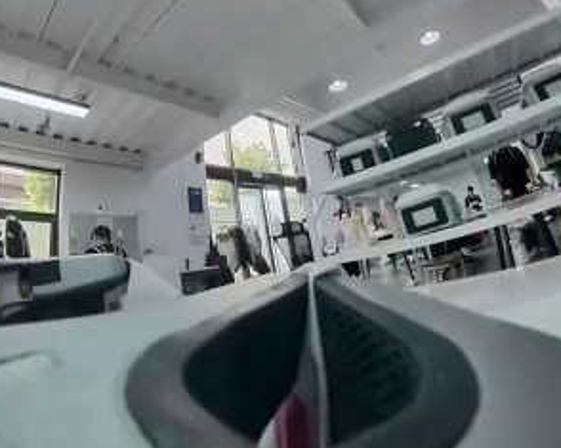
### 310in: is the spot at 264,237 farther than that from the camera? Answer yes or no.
no

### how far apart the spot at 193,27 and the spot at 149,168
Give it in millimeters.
I get 2869mm.

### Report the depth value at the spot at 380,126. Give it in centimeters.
Around 203.2cm.

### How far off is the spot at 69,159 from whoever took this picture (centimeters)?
Its depth is about 361.9cm.

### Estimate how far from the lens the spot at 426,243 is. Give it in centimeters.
I'd estimate 138.0cm.

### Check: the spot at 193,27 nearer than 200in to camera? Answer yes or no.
yes

